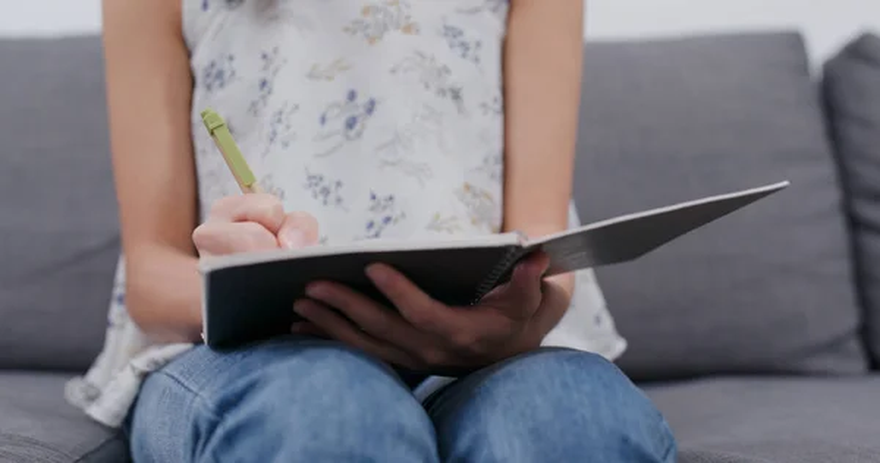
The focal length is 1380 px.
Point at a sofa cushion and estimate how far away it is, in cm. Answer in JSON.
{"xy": [742, 252], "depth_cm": 153.1}
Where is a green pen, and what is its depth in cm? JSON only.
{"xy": [231, 153], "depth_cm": 94.8}
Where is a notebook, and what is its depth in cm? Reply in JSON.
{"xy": [433, 265], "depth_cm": 86.7}
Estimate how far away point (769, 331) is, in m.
1.51
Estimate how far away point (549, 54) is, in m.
1.23
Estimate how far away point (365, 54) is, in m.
1.19
